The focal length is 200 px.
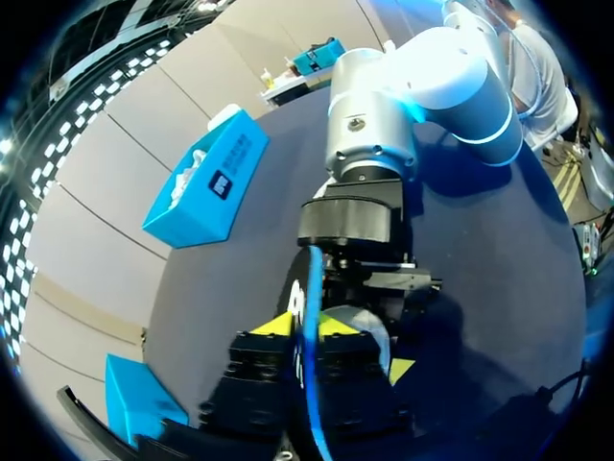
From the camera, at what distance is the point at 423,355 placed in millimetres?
156

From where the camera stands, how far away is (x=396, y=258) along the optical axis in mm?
146

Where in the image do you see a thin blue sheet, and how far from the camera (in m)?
(313, 284), 0.109 m

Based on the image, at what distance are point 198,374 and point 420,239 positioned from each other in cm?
43.6

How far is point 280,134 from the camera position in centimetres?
57.2

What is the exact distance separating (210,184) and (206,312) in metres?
0.266

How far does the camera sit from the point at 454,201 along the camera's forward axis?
8.53 inches

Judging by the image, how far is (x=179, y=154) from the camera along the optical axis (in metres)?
1.760

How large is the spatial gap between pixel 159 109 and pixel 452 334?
2.553 metres

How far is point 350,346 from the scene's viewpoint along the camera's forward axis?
0.249ft

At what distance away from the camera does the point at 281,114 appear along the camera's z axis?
2.233 feet

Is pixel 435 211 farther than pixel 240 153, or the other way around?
pixel 240 153

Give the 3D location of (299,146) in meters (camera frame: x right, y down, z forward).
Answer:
(-0.014, -0.221, 0.473)

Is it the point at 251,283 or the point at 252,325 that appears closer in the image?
the point at 252,325

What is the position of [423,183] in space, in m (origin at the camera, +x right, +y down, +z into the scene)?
(0.172, -0.075, 0.254)

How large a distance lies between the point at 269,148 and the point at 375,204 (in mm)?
531

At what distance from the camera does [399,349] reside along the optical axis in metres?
0.174

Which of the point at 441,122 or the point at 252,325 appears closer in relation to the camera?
the point at 441,122
